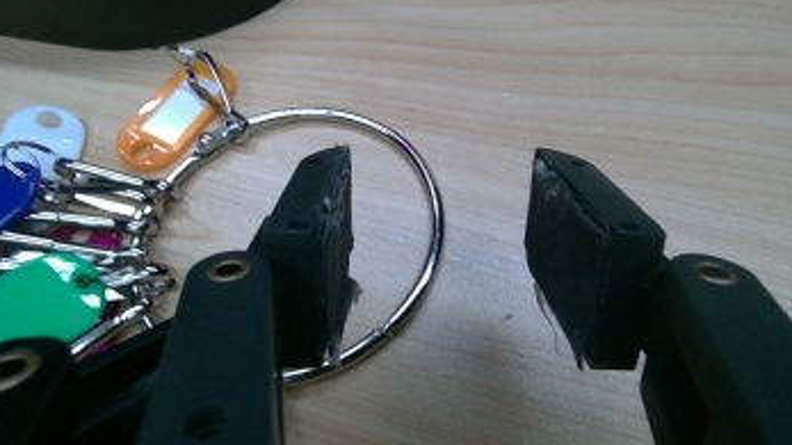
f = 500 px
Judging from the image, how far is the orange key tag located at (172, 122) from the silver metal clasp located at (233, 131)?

Roughly 23 millimetres.

